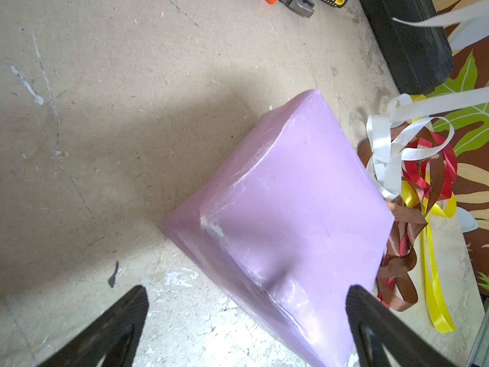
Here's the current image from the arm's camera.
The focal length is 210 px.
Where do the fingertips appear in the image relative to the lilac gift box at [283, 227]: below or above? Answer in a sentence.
In the image, the fingertips are below the lilac gift box at [283, 227].

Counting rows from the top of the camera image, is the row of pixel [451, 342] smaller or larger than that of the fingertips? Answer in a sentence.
The row number is larger for pixel [451, 342].

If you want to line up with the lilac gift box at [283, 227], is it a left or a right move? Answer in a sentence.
The lilac gift box at [283, 227] lies to the gripper's right.

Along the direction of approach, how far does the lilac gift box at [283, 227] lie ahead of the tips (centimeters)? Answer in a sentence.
The forward offset of the lilac gift box at [283, 227] from the gripper's fingertips along the tool axis is 3.1 cm.

